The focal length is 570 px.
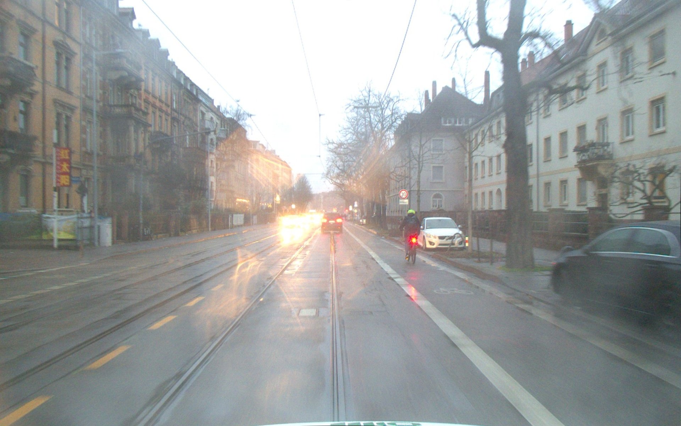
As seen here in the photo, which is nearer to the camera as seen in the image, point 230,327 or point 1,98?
point 230,327

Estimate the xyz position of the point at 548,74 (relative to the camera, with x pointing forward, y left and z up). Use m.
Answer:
(15.92, -5.63, 3.57)

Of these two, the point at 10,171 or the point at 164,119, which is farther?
the point at 164,119

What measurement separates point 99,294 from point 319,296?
15.0 ft

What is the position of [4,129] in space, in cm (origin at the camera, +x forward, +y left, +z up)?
(2842, 1696, 379)

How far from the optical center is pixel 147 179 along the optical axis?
153 feet

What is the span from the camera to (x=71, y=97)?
1462 inches

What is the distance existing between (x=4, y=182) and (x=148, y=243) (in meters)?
7.99

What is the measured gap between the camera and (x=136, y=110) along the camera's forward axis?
143ft

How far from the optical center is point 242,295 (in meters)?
11.5

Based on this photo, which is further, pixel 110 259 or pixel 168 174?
pixel 168 174

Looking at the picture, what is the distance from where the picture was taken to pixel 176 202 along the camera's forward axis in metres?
58.6

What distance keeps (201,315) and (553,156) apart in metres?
34.3

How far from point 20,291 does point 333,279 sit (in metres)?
7.14

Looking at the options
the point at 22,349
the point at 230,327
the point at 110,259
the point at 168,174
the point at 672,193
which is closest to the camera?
the point at 22,349

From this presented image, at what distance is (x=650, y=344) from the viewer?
718 centimetres

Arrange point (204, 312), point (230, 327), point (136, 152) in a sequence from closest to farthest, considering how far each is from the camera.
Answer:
point (230, 327) → point (204, 312) → point (136, 152)

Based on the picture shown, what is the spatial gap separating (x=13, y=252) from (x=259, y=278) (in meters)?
15.5

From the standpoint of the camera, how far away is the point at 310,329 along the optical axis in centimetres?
774

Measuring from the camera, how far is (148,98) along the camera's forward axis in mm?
53003

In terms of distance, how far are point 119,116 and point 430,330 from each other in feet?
133

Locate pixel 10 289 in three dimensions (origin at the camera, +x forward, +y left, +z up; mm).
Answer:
(12956, 7582, -1729)

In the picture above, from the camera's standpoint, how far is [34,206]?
3271cm
